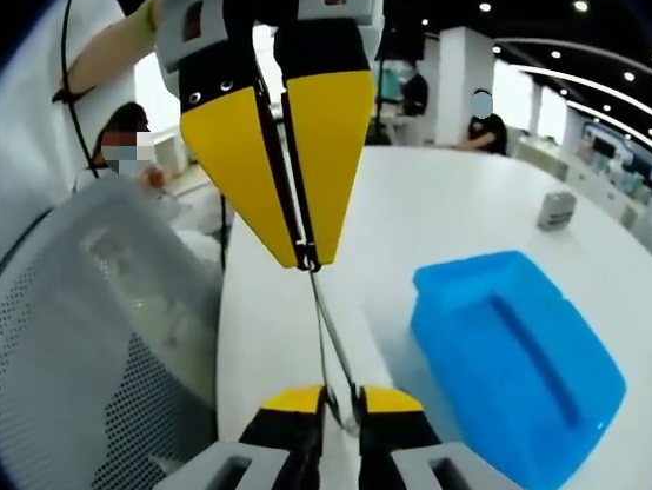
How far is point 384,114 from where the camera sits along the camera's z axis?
2005mm

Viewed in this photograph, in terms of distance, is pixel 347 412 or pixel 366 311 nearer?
pixel 347 412

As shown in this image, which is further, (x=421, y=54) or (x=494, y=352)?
(x=421, y=54)

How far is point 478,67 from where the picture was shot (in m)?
2.635

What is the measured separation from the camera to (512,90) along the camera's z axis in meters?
2.987

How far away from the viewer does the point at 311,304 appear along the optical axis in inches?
8.34

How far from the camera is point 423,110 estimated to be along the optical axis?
2.064 m

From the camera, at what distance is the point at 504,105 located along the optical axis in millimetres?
3179

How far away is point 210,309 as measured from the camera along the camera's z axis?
0.719 ft

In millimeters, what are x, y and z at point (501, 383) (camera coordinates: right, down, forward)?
(128, 100, 129)

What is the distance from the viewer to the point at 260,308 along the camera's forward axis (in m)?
0.209

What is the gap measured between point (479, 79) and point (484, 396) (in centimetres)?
445.0

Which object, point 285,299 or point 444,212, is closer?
point 285,299

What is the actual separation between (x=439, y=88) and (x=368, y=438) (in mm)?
4510

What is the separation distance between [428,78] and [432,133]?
3.347ft

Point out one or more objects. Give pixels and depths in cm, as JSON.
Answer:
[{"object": "blue container", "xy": [513, 363], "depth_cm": 14.0}]

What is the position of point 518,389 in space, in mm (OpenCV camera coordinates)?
(142, 105, 121)

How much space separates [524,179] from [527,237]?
0.427 m
